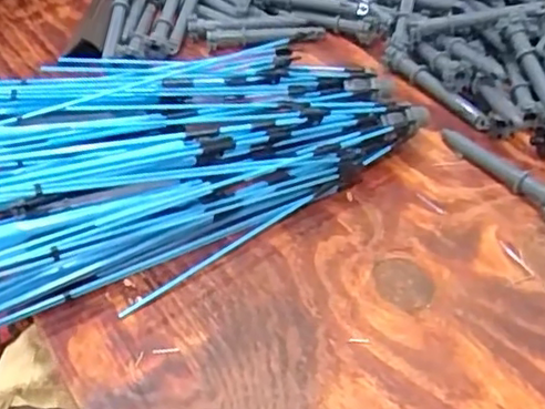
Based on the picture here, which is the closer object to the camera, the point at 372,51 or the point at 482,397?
the point at 482,397

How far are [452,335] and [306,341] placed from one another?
75 millimetres

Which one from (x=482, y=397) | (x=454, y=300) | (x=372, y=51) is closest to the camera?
(x=482, y=397)

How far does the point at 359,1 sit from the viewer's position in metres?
0.575

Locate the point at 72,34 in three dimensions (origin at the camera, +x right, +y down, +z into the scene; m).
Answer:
(-0.176, -0.150, 0.607)

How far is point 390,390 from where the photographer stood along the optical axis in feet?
1.135

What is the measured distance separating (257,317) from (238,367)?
32 mm

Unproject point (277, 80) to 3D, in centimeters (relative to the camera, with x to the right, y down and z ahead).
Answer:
(0.3, -8.3, 46.9)

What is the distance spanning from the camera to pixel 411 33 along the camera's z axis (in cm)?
54.0

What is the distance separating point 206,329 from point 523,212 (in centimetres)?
20.6

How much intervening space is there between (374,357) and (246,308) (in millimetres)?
73

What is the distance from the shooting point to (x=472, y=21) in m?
0.532

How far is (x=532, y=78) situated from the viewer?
0.499 m

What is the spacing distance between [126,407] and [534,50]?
0.365m

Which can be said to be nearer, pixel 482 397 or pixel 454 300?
pixel 482 397

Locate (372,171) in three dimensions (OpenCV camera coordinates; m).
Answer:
(0.064, -0.022, 0.456)

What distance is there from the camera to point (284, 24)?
1.918 ft

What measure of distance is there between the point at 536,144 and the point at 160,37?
0.297 meters

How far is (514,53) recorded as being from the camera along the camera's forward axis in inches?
20.07

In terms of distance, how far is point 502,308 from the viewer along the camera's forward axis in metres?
0.381

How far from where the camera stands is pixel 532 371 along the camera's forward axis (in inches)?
13.97

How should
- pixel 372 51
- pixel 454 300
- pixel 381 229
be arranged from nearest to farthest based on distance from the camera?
pixel 454 300
pixel 381 229
pixel 372 51

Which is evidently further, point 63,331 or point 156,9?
point 156,9
